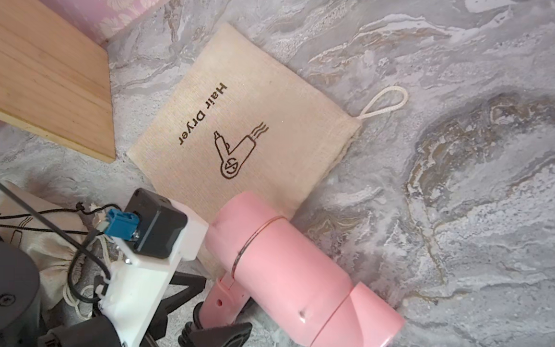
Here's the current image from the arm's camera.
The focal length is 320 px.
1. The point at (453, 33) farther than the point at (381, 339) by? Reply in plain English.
Estimated 0.094 metres.
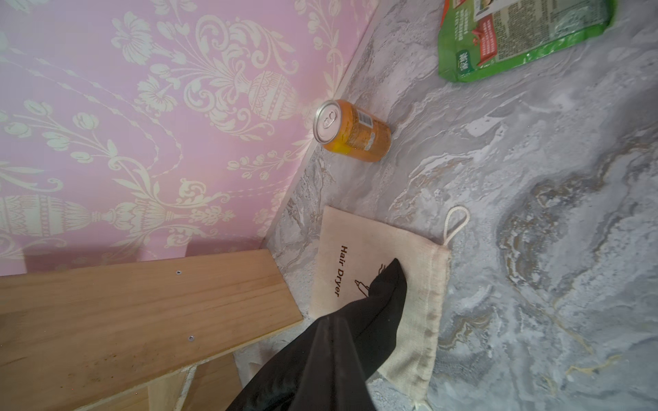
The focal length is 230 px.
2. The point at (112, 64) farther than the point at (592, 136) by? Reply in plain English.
Estimated 0.071 metres.
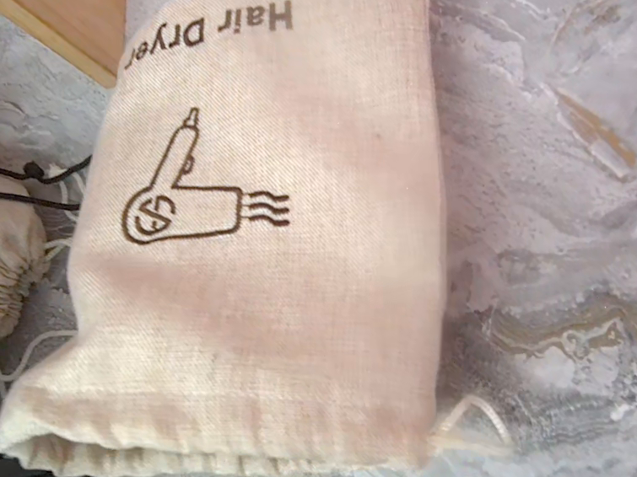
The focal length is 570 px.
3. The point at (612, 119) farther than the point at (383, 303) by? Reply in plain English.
Estimated 0.041 metres.
